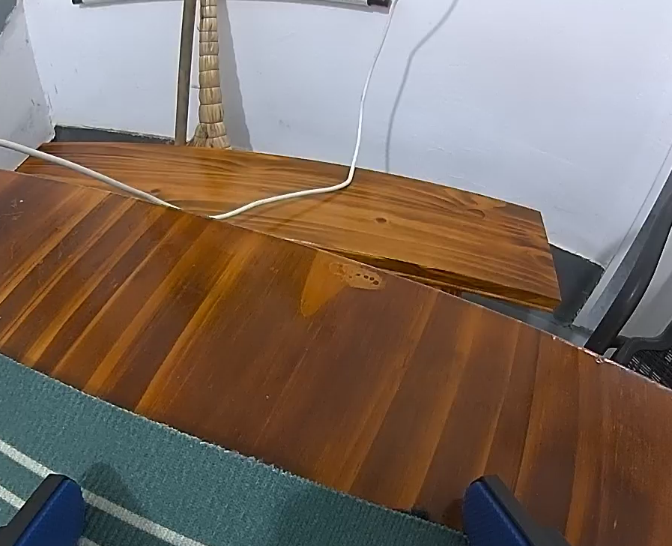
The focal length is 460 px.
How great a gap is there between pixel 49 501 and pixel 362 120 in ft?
3.10

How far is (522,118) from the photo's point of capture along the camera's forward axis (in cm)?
81.1

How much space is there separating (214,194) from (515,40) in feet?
1.98

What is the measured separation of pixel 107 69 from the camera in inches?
40.52

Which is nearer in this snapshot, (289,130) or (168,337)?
(168,337)

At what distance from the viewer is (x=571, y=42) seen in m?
0.68

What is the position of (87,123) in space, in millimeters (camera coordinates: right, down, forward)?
(-718, -477, 1180)

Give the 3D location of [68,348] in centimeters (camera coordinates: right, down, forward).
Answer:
(-8.9, 2.3, 13.3)

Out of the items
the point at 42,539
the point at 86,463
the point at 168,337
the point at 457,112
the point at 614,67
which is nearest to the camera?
the point at 42,539

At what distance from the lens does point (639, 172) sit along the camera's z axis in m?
0.77

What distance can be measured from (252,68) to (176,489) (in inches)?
38.44

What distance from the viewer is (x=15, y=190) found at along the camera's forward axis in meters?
0.19

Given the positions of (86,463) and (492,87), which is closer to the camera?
(86,463)

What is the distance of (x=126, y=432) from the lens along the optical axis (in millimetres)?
112

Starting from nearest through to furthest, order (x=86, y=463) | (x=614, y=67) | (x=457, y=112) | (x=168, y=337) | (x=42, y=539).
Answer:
(x=42, y=539)
(x=86, y=463)
(x=168, y=337)
(x=614, y=67)
(x=457, y=112)

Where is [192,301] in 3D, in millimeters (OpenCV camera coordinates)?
(-50, 9, 153)

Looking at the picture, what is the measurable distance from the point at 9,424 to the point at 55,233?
94 millimetres

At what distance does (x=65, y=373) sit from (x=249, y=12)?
919mm

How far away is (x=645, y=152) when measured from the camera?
2.437 ft

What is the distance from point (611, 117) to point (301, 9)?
625 mm

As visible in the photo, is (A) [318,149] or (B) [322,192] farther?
(A) [318,149]

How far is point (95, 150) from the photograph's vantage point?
0.74 meters

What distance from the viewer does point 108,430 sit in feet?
0.37
